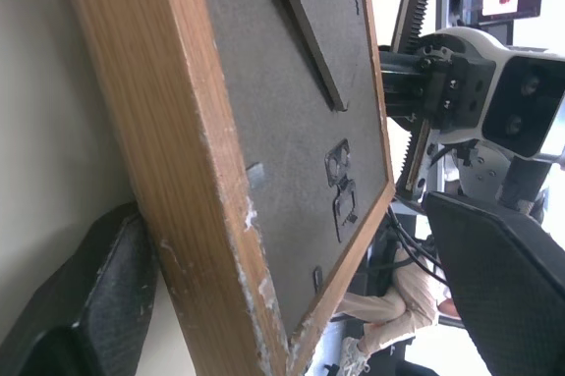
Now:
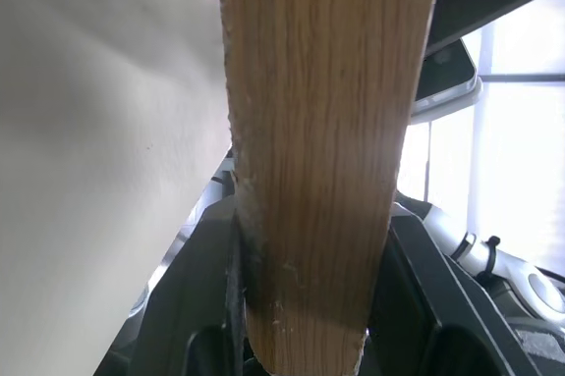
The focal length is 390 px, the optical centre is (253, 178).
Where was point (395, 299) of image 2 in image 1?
on the gripper
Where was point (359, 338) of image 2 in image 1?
on the gripper
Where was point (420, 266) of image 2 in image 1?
on the gripper
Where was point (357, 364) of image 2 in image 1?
on the gripper
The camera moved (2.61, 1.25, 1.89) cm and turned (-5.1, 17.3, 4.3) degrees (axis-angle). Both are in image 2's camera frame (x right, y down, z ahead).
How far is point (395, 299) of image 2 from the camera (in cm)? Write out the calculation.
Match in image 1: it moves with the camera, so can't triangulate
Depth ≈ 6.4 cm
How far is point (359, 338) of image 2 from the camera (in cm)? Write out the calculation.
Match in image 1: it moves with the camera, so can't triangulate
Depth ≈ 8.3 cm
